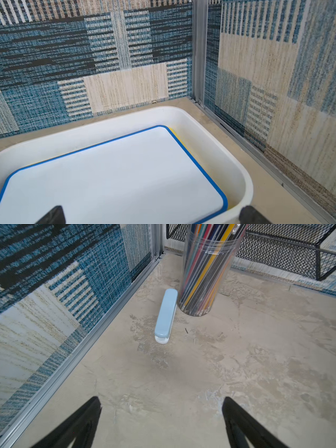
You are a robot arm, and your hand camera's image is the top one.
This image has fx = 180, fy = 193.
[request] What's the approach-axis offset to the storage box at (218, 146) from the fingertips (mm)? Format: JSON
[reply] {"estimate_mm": 162}
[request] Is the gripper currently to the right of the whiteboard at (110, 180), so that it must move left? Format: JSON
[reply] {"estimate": true}
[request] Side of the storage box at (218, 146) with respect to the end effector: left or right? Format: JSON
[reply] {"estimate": "right"}
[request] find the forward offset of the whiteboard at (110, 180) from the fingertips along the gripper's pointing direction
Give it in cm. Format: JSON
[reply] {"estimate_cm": 15.9}
